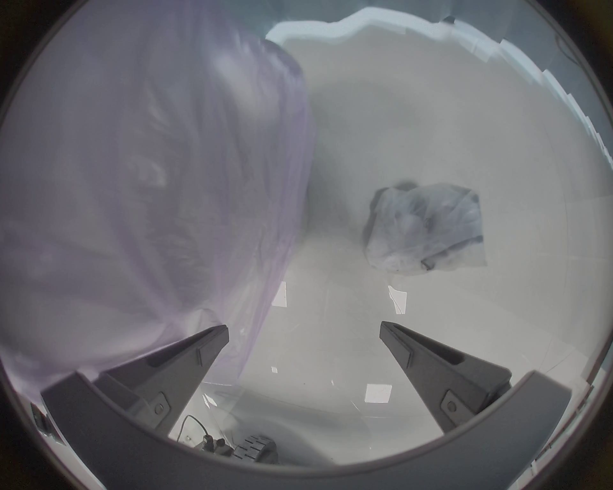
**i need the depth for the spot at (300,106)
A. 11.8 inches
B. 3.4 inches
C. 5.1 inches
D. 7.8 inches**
D

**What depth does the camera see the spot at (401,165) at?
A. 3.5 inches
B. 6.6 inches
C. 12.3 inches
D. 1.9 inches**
B

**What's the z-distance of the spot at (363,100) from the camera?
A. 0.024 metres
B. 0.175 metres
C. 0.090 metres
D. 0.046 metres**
B

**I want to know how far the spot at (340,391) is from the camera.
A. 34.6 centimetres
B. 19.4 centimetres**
B

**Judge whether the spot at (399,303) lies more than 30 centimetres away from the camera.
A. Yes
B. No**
B

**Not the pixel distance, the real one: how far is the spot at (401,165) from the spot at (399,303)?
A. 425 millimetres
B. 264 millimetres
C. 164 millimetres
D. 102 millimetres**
C

